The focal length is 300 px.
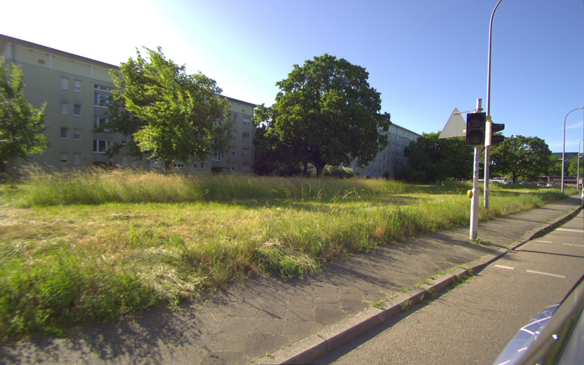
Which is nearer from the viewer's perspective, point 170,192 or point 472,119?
point 472,119

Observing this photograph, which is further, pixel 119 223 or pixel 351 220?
pixel 351 220

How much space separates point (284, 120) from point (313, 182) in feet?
50.1

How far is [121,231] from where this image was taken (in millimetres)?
5521

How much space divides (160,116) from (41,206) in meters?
7.81

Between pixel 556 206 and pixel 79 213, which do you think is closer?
pixel 79 213

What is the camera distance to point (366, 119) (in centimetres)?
3224

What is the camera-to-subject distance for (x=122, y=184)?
11.4 meters

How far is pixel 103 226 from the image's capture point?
231 inches

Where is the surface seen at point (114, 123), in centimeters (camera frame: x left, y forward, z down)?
(1605, 2793, -492)

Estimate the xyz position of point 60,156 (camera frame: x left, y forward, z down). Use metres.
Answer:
(25.05, 33.19, -2.40)

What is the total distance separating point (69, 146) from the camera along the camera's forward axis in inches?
1329

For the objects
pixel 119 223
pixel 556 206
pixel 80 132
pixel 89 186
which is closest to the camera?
pixel 119 223

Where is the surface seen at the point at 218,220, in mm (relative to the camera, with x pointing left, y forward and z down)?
(1598, 6942, 920)

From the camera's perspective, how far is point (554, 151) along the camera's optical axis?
78.2 metres

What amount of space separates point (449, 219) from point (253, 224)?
19.5ft

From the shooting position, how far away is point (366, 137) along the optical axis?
34725 mm

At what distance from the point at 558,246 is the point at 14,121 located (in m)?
24.9

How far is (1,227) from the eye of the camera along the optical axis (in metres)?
5.26

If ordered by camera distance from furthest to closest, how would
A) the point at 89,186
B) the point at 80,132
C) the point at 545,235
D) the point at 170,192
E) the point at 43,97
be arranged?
the point at 80,132 → the point at 43,97 → the point at 170,192 → the point at 89,186 → the point at 545,235

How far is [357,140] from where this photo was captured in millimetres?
34183

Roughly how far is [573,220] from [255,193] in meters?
13.1

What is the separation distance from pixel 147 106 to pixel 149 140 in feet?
5.56
